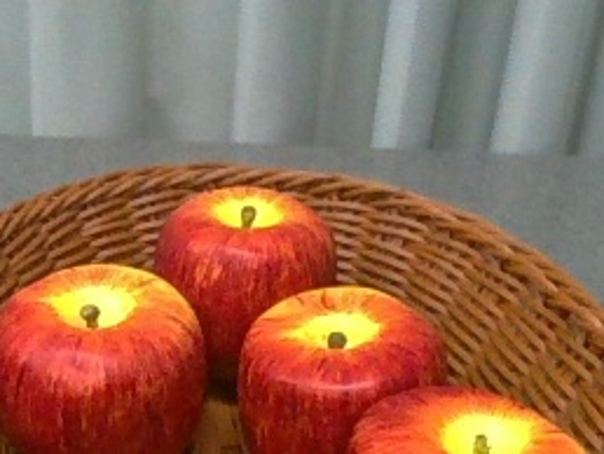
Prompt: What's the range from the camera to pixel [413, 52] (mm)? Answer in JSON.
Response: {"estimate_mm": 649}

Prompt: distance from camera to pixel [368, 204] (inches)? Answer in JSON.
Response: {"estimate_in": 16}

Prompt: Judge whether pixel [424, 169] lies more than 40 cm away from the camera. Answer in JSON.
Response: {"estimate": true}

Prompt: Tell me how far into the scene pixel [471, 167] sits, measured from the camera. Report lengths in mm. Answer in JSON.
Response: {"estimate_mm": 648}

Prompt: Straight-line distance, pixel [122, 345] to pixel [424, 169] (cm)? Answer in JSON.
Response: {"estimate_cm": 39}

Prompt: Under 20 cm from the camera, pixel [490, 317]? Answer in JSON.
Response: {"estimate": false}

